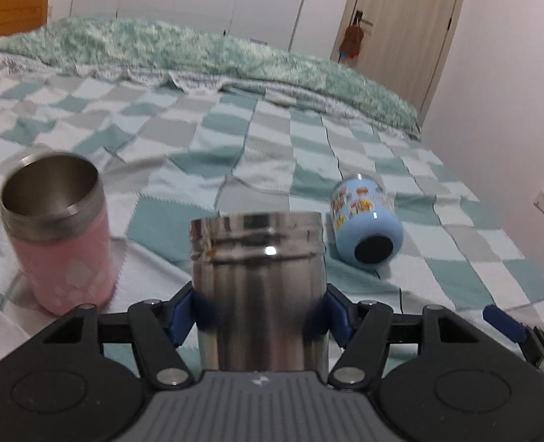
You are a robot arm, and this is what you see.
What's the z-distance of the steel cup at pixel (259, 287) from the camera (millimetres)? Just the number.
108

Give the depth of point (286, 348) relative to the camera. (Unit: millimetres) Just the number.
108

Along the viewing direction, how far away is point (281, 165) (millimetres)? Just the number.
511

